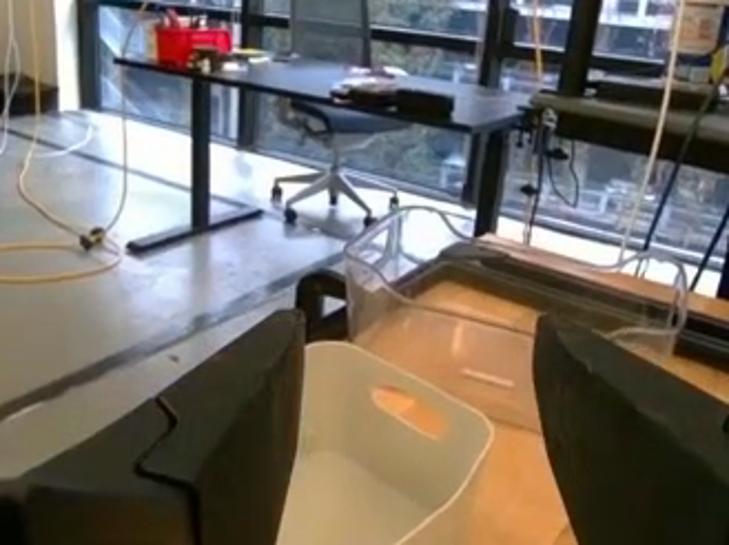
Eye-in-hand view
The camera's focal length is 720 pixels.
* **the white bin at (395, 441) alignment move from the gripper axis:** right 2 cm / down 23 cm
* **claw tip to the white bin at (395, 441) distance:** 37 cm
